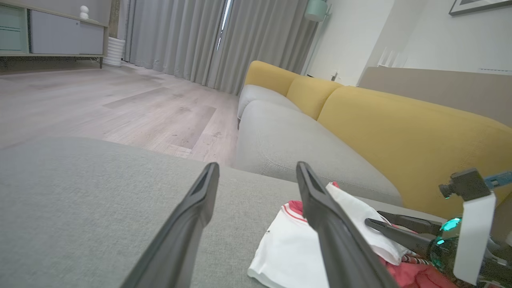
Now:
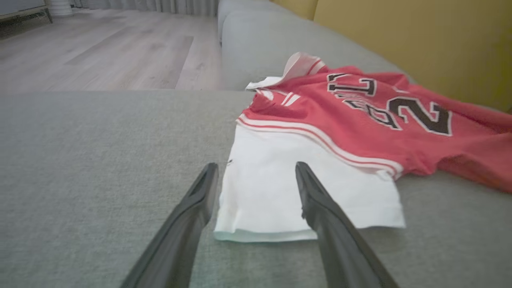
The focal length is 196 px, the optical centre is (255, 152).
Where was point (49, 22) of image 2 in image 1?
[98, 67]
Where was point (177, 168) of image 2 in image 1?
[228, 231]
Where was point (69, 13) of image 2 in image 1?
[118, 64]
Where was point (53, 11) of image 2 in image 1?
[105, 59]
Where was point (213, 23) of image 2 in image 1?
[234, 100]
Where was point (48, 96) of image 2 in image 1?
[128, 151]
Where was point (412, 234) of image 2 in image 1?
out of view
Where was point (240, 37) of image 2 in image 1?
[260, 125]
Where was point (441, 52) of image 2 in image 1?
[417, 171]
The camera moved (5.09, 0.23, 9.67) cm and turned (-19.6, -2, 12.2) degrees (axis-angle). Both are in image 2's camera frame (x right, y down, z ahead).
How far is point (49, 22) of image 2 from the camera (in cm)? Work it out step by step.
Same point in image 1: (98, 67)
Lens distortion: too large to triangulate
Depth ≈ 187.1 cm
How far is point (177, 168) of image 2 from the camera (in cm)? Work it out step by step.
Same point in image 1: (228, 231)
Lens distortion: small
Without the rotation = (228, 231) rotated by (19.6, 2, -12.2) degrees = (246, 163)
Shift in x = 246 - 177 = 69 px
Pixels from centre = 246 - 255 = -9 px
Depth = (focal length * move right - pixels from centre * move ahead) / shift = (196 * 5.09 - (-9) * 9.67) / 69 = (997.64 - (-87.03)) / 69 = 1084.67 / 69 = 15.7 cm
